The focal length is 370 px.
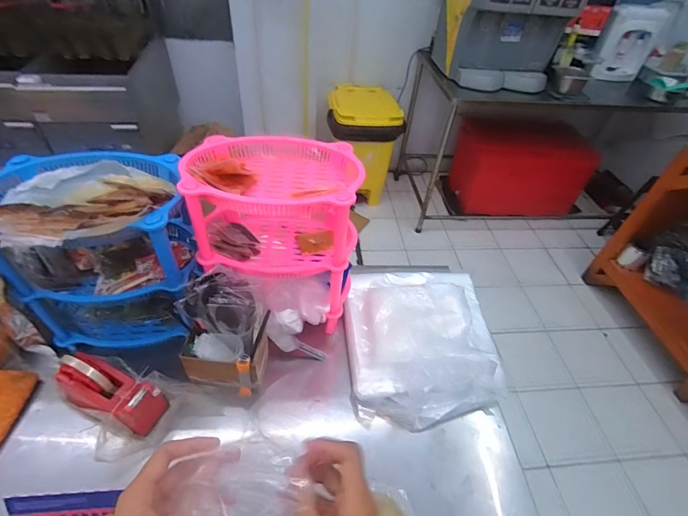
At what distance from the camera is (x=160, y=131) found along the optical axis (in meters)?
1.73

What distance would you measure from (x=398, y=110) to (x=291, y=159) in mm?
1531

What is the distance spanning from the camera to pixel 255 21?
178.6 cm

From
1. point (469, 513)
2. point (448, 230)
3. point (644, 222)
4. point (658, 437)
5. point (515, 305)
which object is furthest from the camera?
point (448, 230)

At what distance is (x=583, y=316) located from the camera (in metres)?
1.92

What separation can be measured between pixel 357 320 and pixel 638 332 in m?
1.66

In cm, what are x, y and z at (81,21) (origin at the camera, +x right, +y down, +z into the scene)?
(-115.2, -103.9, 163.7)

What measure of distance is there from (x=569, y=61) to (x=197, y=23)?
1.88 m

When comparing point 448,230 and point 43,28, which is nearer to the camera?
point 43,28

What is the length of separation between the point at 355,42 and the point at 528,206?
4.779ft

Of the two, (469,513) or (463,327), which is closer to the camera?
(469,513)

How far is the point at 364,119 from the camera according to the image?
6.324 feet

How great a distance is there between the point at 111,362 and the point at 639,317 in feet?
6.94

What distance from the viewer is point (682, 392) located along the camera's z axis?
155.2 cm

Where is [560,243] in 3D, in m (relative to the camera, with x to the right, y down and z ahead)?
(1.320, -0.090, 2.274)

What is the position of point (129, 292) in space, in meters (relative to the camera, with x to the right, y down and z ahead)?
(-0.355, 0.057, 0.619)

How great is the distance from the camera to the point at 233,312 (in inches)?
24.12

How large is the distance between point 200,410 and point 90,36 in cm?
184.1

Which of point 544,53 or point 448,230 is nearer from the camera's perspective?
point 544,53

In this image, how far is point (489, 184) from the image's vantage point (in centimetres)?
232.5

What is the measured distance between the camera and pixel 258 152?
2.194 feet

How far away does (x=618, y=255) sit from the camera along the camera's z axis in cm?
184.5

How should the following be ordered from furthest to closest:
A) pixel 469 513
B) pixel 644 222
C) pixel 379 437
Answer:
1. pixel 644 222
2. pixel 379 437
3. pixel 469 513
